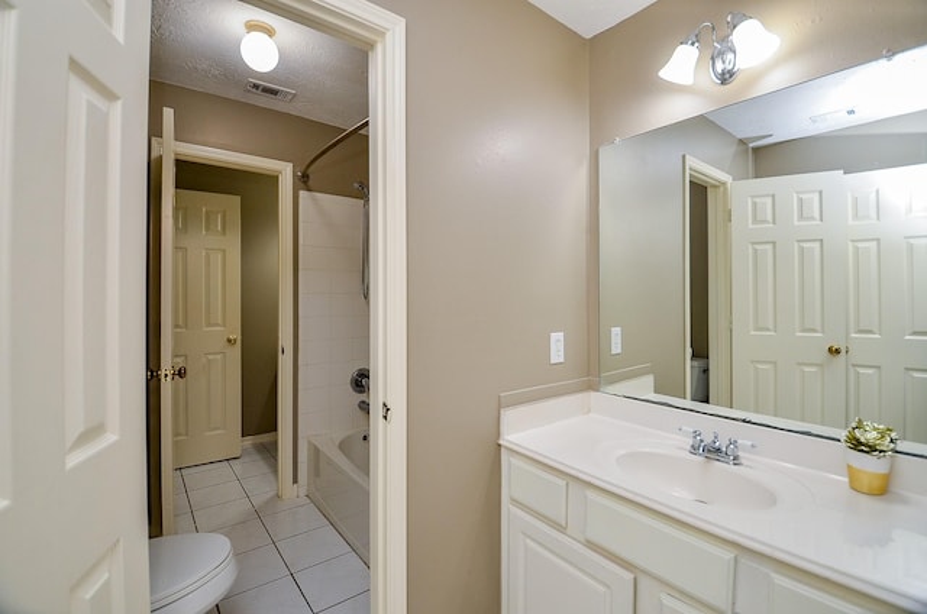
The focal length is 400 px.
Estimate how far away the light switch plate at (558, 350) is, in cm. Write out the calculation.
Endpoints: (557, 332), (557, 364)
True size ≈ 12.9 cm
Apparent size = 364 - 332 = 32 px
Depth = focal length * true size / apparent size = 400 * 12.9 / 32 = 161.2 cm
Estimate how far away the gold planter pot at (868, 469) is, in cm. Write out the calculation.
Endpoints: (844, 459), (892, 459)
True size ≈ 12.1 cm
Apparent size = 892 - 844 = 48 px
Depth = focal length * true size / apparent size = 400 * 12.1 / 48 = 100.8 cm
